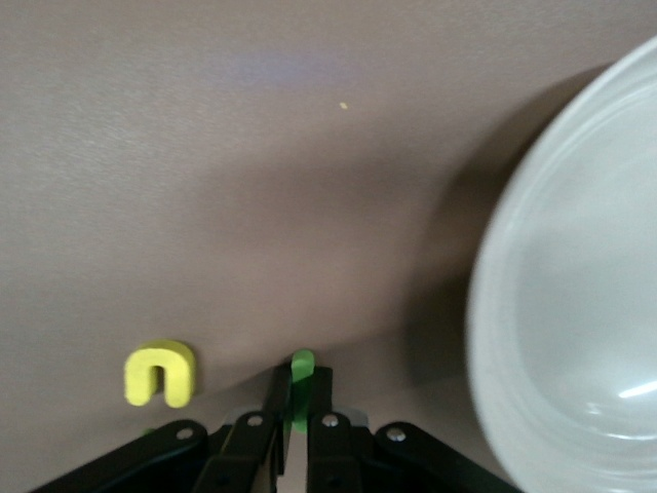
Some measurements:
the spot at (554, 314) to the beige plate at (576, 308) straight line: 0.4in.
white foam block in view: NO.
depth at the counter at (308, 154): 5.6in.
